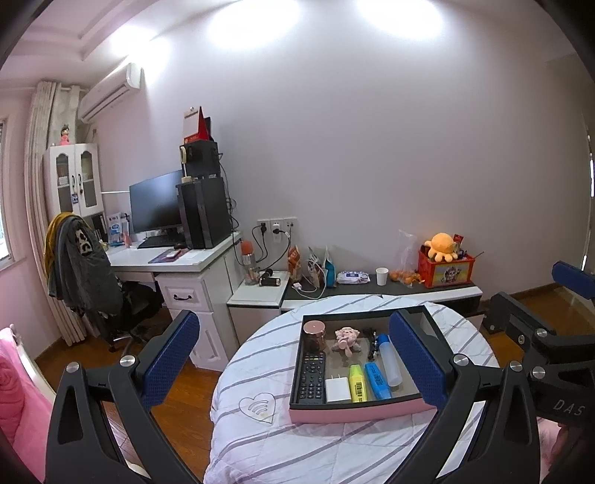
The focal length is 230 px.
Of the two, the black remote at <311, 376> and the black clip at <370, 344>, the farther is the black clip.
The distance from the camera to the white charger plug at <337, 389> comes out to 0.314 meters.
The blue highlighter at <378, 380> is at a depth of 0.324 meters.
In camera coordinates, the copper-lidded jar at <314, 335> has a depth of 0.427 meters.
The straight-line distance between the spot at <170, 248> and the black clip at <370, 344> is 1.244 meters.
The distance from the yellow highlighter at <358, 382> to the paper cup at <382, 276> is 0.996 meters.
